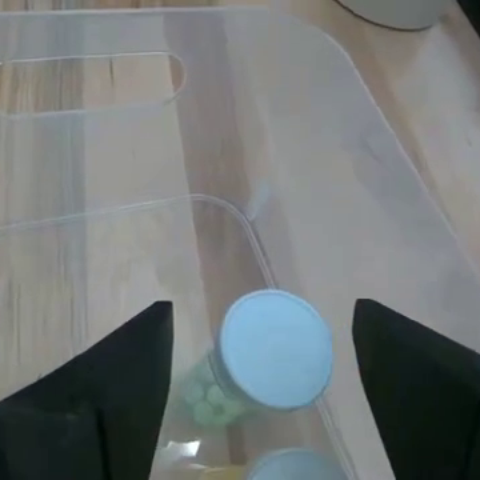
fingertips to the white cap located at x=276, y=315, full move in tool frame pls Right by 0.6 centimetres, then up by 0.5 centimetres, then back by 0.8 centimetres.
